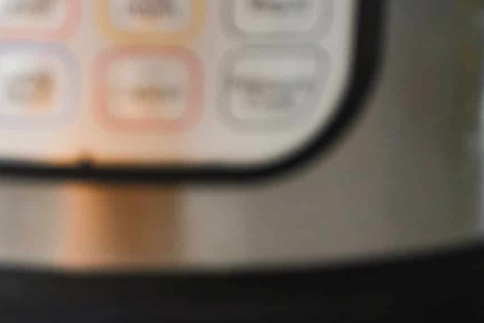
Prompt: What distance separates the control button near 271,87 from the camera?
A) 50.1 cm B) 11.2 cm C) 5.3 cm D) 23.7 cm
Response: A

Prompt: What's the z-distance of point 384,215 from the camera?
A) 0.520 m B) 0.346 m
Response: A

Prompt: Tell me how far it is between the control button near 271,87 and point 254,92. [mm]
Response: 4 mm

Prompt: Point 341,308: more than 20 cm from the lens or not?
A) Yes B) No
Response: A

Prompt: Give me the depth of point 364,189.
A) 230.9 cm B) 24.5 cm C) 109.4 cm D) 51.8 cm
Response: D

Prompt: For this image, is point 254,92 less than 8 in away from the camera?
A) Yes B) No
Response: B

